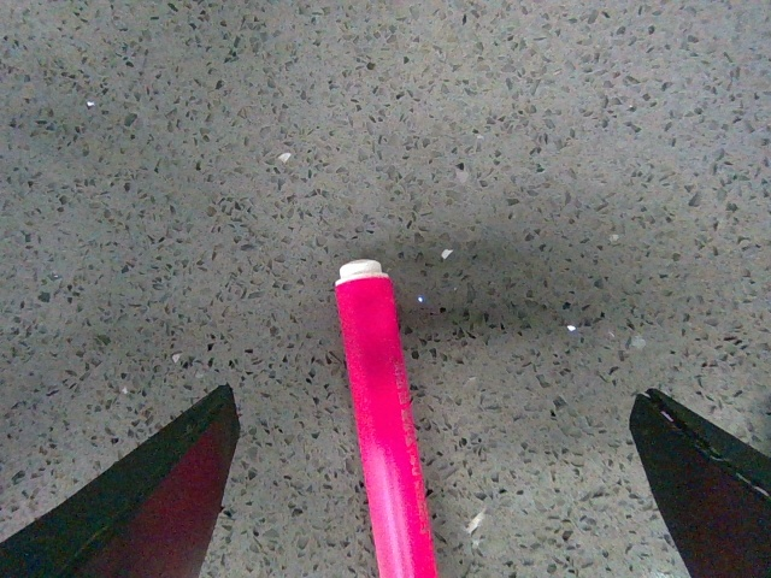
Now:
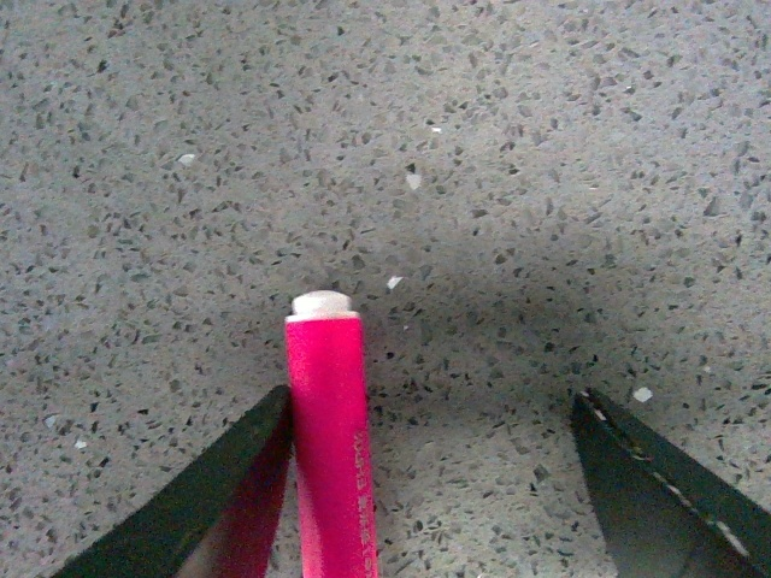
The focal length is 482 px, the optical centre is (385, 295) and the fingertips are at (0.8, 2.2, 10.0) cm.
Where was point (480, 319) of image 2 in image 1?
[513, 283]
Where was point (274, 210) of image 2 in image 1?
[353, 196]
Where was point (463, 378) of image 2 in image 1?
[499, 328]
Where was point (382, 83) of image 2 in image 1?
[438, 101]
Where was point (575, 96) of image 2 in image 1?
[589, 113]
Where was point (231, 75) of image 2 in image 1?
[320, 92]
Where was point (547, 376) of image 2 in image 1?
[564, 327]
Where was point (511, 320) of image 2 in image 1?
[537, 284]
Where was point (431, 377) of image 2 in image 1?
[475, 327]
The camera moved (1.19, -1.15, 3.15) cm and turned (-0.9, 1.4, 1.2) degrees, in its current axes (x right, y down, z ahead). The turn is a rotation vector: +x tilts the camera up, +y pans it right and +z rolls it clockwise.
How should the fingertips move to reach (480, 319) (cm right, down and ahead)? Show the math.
Match in image 1: (513, 283)
Lens distortion: small
Corrected for the turn = (513, 283) rotated by (0.9, -1.4, -1.2) degrees = (500, 273)
Parallax in y = 273 - 319 = -46 px
Pixels from centre = 273 - 295 = -22 px
Depth = (focal length × move down - pixels from centre × move ahead) / parallax = (482 × (-1.15) - (-22) × 3.15) / (-46) = (-554.3 - (-69.3)) / (-46) = -485 / (-46) = 10.5 cm
Right of the camera = (x - centre x) × depth / focal length = (480 - 385) × 10.5 / 482 = 2.1 cm
Down from the camera = (y - centre y) × depth / focal length = (319 - 295) × 10.5 / 482 = 0.5 cm
Offset = (right, down, depth) - fingertips = (2.1, 0.5, 10.5) - (0.8, 2.2, 10.0) = (1.3, -1.7, 0.5) cm
Between the fingers? maybe
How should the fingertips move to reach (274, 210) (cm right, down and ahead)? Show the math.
Match in image 1: (353, 196)
Lens distortion: small
Corrected for the turn = (353, 196) rotated by (0.9, -1.4, -1.2) degrees = (339, 189)
Parallax in x = 339 - 274 = 65 px
Pixels from centre = 339 - 385 = -46 px
Depth = (focal length × move right - pixels from centre × move ahead) / parallax = (482 × 1.19 - (-46) × 3.15) / 65 = (573.58 - (-144.9)) / 65 = 718.48 / 65 = 11.1 cm
Right of the camera = (x - centre x) × depth / focal length = (274 - 385) × 11.1 / 482 = -2.6 cm
Down from the camera = (y - centre y) × depth / focal length = (210 - 295) × 11.1 / 482 = -2.0 cm
Offset = (right, down, depth) - fingertips = (-2.6, -2.0, 11.1) - (0.8, 2.2, 10.0) = (-3.4, -4.2, 1.1) cm
Between the fingers? no
